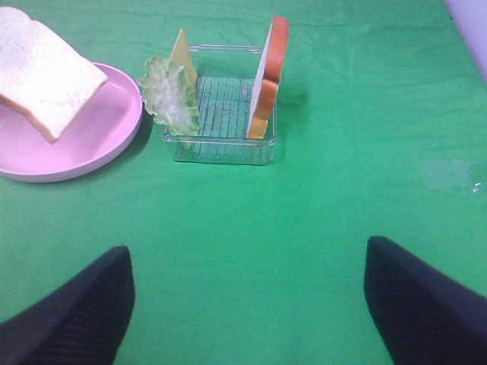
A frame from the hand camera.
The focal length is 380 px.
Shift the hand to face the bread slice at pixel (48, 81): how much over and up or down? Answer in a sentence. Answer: Move 210 millimetres left and 10 millimetres up.
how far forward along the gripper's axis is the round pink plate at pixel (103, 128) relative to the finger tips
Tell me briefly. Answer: 375 millimetres from the fingertips.
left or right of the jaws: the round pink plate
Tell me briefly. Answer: Should be left.
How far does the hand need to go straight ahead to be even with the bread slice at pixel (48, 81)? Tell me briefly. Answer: Approx. 336 millimetres.
